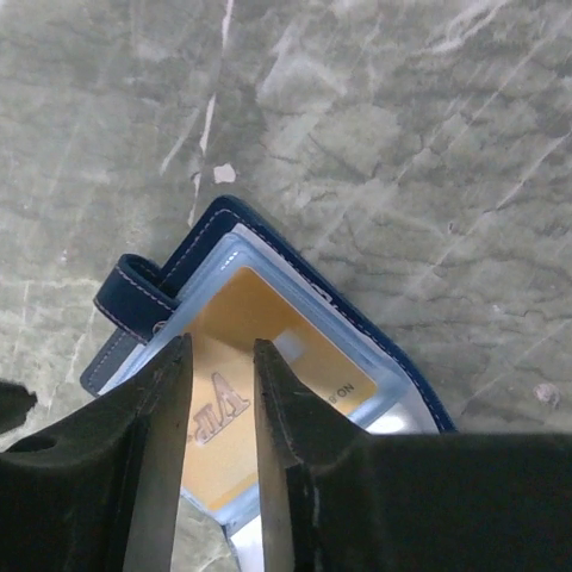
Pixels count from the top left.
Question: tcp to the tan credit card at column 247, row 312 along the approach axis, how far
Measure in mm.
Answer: 11 millimetres.

